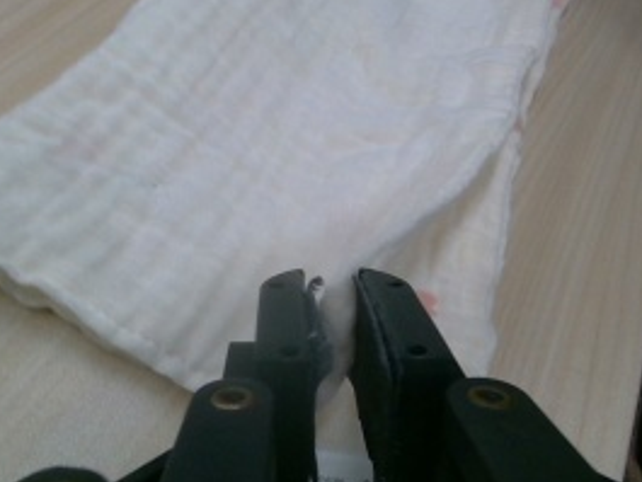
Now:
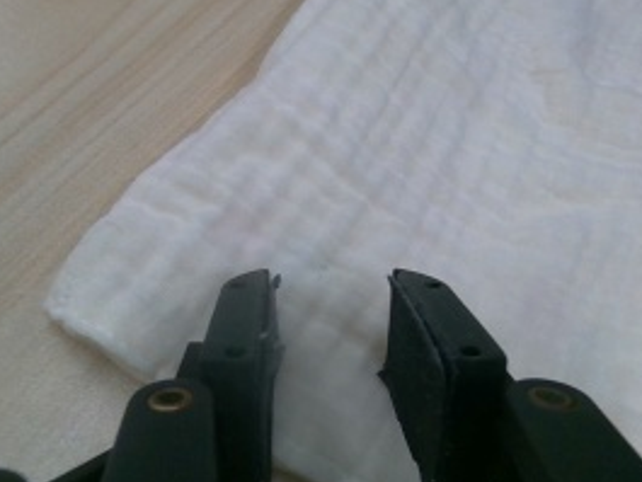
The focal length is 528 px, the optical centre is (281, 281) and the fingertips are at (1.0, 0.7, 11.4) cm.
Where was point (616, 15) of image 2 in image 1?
[428, 3]
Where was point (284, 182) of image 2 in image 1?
[118, 121]
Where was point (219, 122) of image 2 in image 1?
[63, 76]
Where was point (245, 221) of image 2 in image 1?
[83, 152]
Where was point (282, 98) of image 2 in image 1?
[118, 57]
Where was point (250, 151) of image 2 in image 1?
[89, 97]
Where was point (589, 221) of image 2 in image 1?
[392, 156]
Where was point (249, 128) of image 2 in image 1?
[88, 80]
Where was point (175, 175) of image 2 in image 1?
[22, 116]
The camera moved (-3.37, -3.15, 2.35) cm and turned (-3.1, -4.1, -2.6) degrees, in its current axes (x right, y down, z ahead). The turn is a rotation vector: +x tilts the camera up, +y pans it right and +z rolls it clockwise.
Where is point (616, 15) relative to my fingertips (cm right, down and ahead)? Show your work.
Same point in image 1: (428, 3)
Lens distortion: small
Corrected for the turn = (428, 3) rotated by (3.1, 4.1, 2.6) degrees = (489, -34)
Shift in x = 489 - 616 = -127 px
Pixels from centre = 489 - 281 = 208 px
Depth = (focal length * move right - pixels from centre * move ahead) / shift = (528 * (-3.37) - 208 * 2.35) / (-127) = (-1779.36 - 488.8) / (-127) = -2268.16 / (-127) = 17.9 cm
Right of the camera ~ 11.5 cm
Down from the camera ~ -9.1 cm
Offset = (right, down, depth) - fingertips = (11.5, -9.1, 17.9) - (1.0, 0.7, 11.4) = (10.5, -9.8, 6.5) cm
Between the fingers? no
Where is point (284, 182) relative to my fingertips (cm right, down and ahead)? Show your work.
Same point in image 1: (118, 121)
Lens distortion: small
Corrected for the turn = (118, 121) rotated by (3.1, 4.1, 2.6) degrees = (164, 86)
Shift in x = 164 - 284 = -120 px
Pixels from centre = 164 - 281 = -117 px
Depth = (focal length * move right - pixels from centre * move ahead) / shift = (528 * (-3.37) - (-117) * 2.35) / (-120) = (-1779.36 - (-274.95)) / (-120) = -1504.41 / (-120) = 12.5 cm
Right of the camera = (x - centre x) * depth / focal length = (284 - 281) * 12.5 / 528 = 0.1 cm
Down from the camera = (y - centre y) * depth / focal length = (182 - 281) * 12.5 / 528 = -2.3 cm
Offset = (right, down, depth) - fingertips = (0.1, -2.3, 12.5) - (1.0, 0.7, 11.4) = (-0.9, -3.0, 1.1) cm
Between the fingers? no
